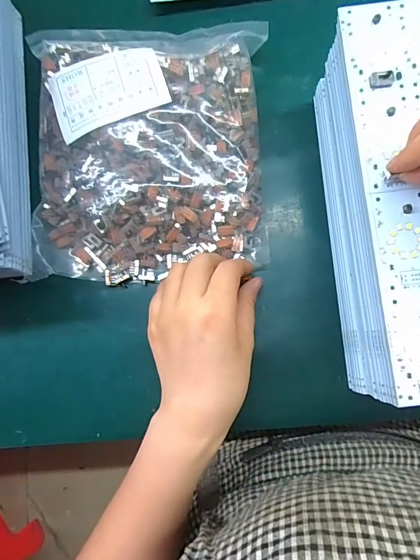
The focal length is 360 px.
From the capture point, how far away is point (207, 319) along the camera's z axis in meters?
0.224

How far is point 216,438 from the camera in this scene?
0.242 meters

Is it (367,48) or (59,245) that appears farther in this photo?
(59,245)

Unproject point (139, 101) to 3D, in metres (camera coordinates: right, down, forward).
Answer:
(-0.052, -0.130, 0.266)

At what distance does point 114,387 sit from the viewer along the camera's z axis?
293mm

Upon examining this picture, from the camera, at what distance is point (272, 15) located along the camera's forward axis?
31.3cm

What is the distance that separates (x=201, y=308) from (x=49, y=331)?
150mm

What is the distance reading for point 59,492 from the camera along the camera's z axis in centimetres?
95.3

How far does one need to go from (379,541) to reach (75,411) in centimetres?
22.5

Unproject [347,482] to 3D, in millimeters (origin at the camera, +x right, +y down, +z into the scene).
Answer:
(76, 112, 201)

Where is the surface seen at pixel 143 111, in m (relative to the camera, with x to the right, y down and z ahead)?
(-0.048, -0.123, 0.265)

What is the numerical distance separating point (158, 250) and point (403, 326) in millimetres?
177

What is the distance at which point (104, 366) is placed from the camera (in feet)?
0.971

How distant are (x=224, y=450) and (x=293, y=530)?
0.196m

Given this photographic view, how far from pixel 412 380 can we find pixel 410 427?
0.215 m

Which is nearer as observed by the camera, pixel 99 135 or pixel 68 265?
pixel 99 135

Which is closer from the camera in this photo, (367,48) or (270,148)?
(367,48)

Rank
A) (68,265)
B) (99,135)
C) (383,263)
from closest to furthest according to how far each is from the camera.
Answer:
(383,263) < (99,135) < (68,265)

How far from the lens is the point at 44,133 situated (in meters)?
0.295

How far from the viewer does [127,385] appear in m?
0.292

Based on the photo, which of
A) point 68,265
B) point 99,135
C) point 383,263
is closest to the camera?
point 383,263

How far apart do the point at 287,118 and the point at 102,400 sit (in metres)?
0.280

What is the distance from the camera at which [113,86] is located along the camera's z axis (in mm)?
270
